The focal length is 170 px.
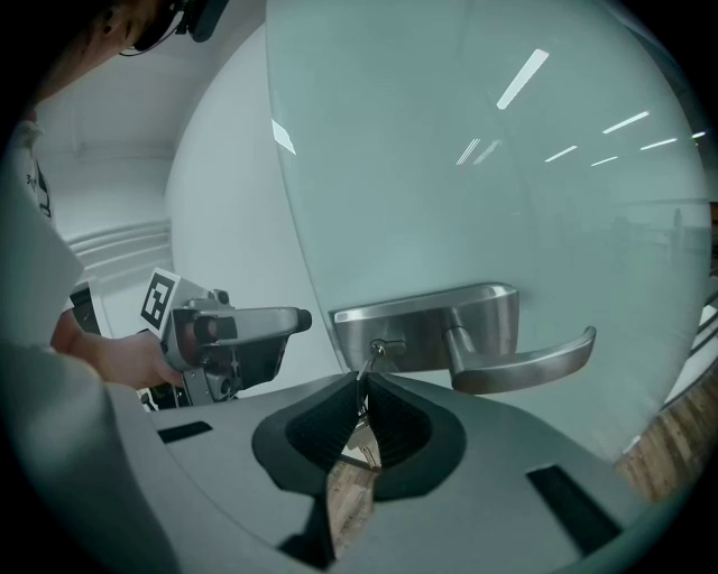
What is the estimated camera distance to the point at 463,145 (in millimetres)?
109

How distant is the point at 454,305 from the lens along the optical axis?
13.7 cm

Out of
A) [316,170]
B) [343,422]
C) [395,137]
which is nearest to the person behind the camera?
[343,422]

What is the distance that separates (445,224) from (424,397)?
131 mm

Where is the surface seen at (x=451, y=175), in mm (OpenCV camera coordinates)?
(78, -96, 120)

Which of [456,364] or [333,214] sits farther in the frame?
[333,214]

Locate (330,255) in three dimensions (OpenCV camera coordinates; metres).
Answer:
(-0.031, -0.033, 0.171)

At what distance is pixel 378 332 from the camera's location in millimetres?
160

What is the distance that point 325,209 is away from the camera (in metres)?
0.161

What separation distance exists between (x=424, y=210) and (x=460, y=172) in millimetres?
48

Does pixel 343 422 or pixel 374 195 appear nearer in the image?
pixel 343 422

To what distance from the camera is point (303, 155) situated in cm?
15.4

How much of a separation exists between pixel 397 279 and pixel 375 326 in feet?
0.165

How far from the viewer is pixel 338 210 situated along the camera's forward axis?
6.19 inches

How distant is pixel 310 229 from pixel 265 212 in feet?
0.283

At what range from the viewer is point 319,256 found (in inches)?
6.88

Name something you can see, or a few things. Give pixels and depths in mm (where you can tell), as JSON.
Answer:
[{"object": "lock", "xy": [386, 345], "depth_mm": 159}, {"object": "glass door", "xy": [472, 168]}, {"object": "key", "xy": [366, 366]}, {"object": "handle", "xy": [527, 362]}]

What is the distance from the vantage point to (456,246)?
0.440 ft
